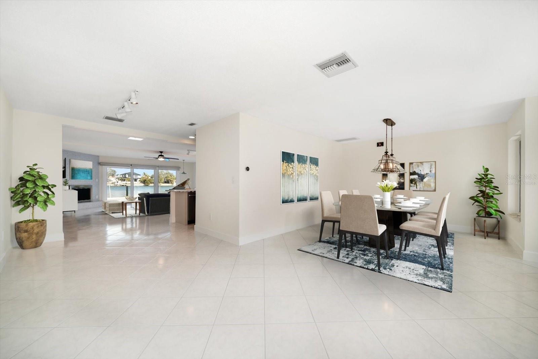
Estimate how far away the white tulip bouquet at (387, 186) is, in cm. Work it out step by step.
Endpoints: (378, 188), (397, 184)
Physical span ≈ 33.8 cm
Span in pixels = √((397 - 378)² + (188 - 184)²) = 19 px
Focal length ≈ 230 px
Distance from the camera = focal length · physical span / span in pixels = 230 · 33.8 / 19 = 409.2 cm
